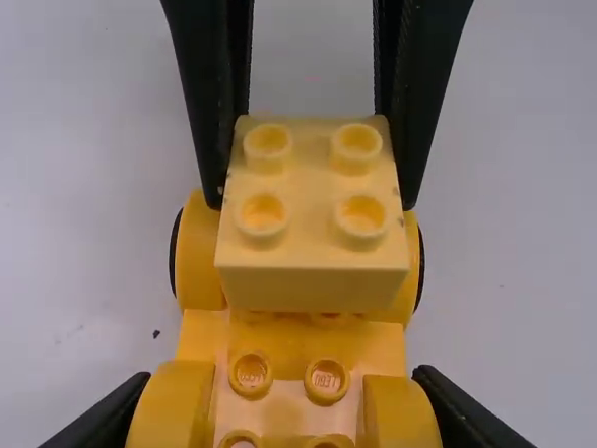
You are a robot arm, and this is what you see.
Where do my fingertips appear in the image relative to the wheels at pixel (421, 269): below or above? Below.
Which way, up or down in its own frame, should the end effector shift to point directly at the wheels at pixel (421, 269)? Up.
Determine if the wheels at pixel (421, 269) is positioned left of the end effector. Nope.
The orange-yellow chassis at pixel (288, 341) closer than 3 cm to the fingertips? Yep.
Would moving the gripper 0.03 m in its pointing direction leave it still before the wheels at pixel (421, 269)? Nope.
